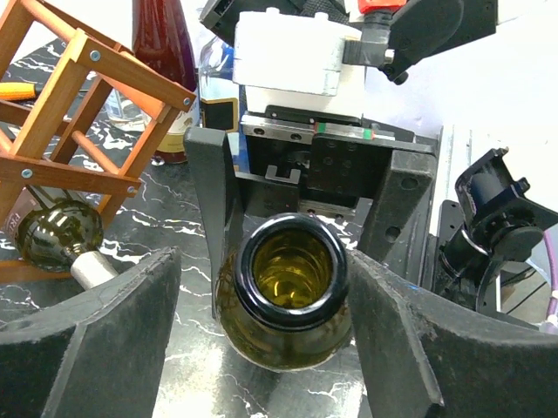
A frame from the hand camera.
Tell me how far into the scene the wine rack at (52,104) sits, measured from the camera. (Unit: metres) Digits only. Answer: 0.276
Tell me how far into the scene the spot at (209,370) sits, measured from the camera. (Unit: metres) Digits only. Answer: 0.351
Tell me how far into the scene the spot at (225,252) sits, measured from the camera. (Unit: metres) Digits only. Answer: 0.224
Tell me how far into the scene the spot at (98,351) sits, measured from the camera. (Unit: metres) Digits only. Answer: 0.077
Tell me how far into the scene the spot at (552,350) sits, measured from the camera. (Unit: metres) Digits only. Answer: 0.043
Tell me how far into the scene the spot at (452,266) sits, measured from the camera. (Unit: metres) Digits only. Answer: 0.443
